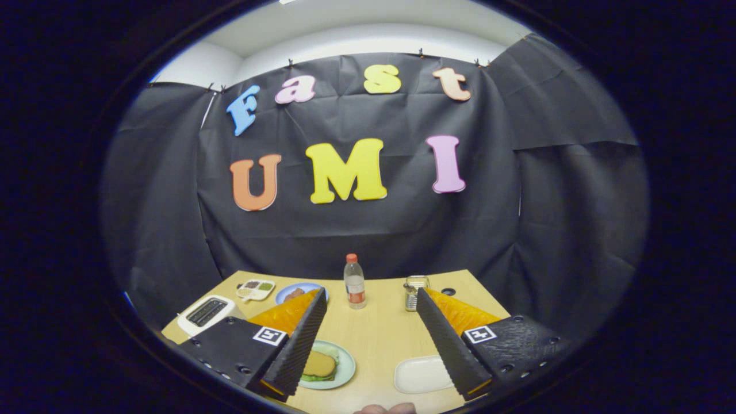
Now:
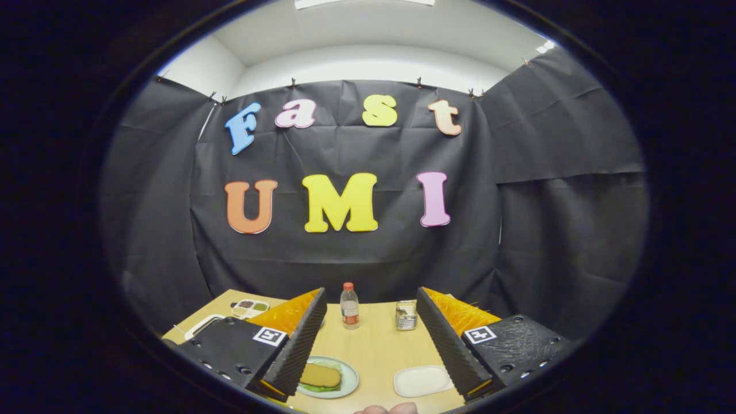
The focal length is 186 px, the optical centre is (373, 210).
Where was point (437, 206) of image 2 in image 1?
[450, 171]
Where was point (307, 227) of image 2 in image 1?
[313, 199]
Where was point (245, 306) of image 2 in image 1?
[250, 286]
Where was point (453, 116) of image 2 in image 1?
[460, 82]
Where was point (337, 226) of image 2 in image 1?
[344, 195]
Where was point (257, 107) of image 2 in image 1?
[257, 88]
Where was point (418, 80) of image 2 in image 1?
[420, 51]
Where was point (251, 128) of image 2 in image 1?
[252, 109]
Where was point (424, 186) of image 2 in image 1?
[435, 150]
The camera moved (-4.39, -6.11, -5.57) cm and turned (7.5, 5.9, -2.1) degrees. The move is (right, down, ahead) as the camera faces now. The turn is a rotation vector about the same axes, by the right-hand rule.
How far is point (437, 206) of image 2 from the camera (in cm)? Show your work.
In image 1: (450, 171)
Lens distortion: too large to triangulate
Estimated depth ≈ 91.1 cm
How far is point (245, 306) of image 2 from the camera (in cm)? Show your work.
In image 1: (250, 286)
Lens distortion: too large to triangulate
Estimated depth ≈ 56.1 cm
